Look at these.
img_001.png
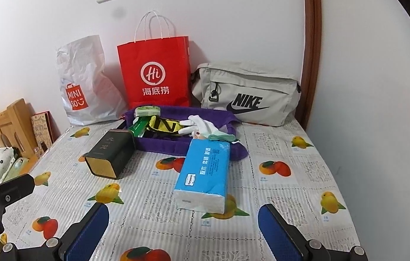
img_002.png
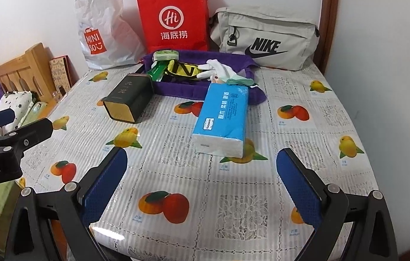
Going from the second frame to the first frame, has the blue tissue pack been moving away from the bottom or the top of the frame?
the top
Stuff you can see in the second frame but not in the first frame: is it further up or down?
down
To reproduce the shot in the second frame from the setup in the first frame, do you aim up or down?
down
